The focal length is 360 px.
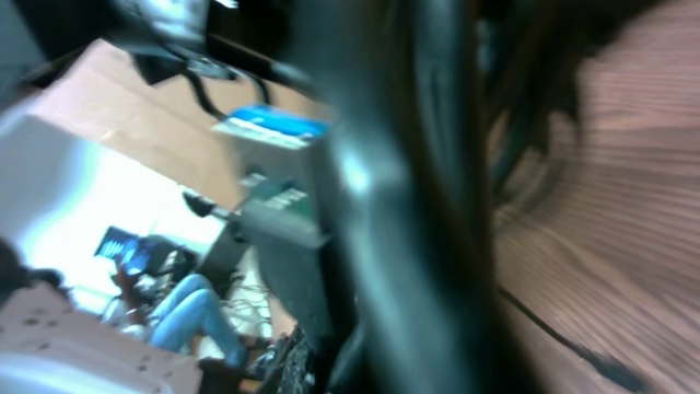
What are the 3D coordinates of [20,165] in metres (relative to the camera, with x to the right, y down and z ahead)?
(-2.639, -0.238, 2.842)

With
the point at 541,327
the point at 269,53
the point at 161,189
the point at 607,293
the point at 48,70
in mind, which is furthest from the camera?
the point at 161,189

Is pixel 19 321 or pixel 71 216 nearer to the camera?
pixel 19 321

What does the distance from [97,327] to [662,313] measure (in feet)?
1.522

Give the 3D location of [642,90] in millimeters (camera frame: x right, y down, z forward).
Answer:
(250, -89, 298)

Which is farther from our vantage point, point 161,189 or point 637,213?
point 161,189

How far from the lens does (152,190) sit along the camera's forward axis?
3.365 meters

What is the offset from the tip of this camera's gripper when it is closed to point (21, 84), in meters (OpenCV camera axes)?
(-0.142, -0.083, 0.059)

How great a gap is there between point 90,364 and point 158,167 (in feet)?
1.940

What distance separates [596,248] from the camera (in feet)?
0.880

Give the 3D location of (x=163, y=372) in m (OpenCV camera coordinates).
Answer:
(-0.195, 0.189, 0.375)

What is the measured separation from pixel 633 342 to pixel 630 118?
0.181 m

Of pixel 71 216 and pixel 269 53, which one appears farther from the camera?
pixel 71 216

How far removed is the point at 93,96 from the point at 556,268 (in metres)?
0.884

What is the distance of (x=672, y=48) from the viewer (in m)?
0.296

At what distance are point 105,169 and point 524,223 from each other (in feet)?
12.067

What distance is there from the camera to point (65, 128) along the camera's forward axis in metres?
0.755

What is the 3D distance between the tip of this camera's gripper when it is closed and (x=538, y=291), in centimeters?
25.5

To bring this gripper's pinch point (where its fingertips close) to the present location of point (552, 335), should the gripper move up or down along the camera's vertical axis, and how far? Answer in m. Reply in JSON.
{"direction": "down", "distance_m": 0.071}

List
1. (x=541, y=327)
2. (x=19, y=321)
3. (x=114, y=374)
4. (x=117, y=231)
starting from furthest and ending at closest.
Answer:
(x=117, y=231)
(x=114, y=374)
(x=19, y=321)
(x=541, y=327)

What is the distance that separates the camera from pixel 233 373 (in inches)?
17.22

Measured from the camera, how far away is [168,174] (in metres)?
0.849

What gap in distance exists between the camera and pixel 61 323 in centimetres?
32.4

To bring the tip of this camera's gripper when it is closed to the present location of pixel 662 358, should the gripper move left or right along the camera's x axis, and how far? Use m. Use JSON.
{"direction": "right", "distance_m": 0.188}

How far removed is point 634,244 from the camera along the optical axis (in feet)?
0.816

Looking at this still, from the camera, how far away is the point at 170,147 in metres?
0.827

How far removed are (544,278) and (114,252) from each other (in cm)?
320.3
